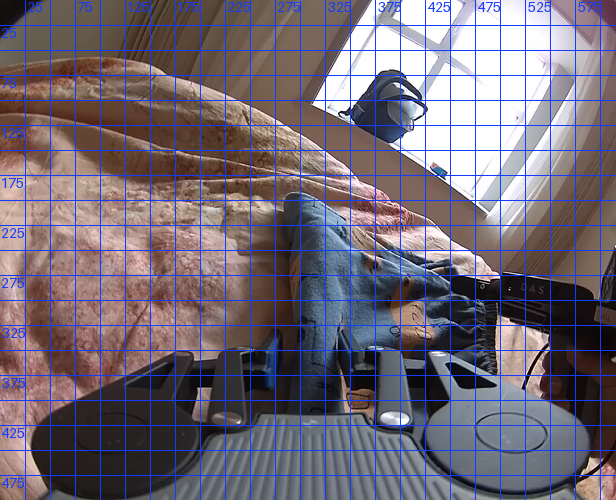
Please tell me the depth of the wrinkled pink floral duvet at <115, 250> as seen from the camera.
5.9 in.

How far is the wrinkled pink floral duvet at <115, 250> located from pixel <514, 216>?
70.1 in.

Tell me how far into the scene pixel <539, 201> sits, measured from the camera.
48.1 in.

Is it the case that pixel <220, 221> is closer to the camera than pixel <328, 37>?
Yes.

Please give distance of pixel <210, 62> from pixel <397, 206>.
57.9 in.

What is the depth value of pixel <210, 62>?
47.6 in.

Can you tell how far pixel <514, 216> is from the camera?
52.5 in.

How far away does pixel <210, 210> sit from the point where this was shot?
8.9 in.

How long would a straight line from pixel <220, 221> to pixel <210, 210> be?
0.6 in.

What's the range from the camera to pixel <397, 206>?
16.6 in.

